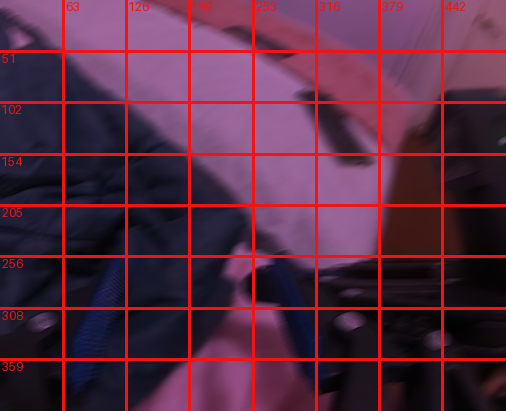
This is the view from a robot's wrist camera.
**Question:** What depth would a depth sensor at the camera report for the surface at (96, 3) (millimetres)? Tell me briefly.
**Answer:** 563 mm from the camera.

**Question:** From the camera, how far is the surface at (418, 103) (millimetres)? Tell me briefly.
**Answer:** Maybe 1525 mm.

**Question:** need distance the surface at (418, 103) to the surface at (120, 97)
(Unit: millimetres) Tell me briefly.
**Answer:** Looks like 1649 mm.

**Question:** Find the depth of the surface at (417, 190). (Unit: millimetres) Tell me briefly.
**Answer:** About 1302 mm from the camera.

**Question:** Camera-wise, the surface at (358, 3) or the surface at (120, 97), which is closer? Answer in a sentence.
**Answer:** The surface at (120, 97) is in front.

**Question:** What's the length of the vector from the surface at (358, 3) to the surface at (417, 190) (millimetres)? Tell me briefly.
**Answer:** roughly 900 mm

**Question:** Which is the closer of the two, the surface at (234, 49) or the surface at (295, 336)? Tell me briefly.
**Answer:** The surface at (295, 336), by the look of it.

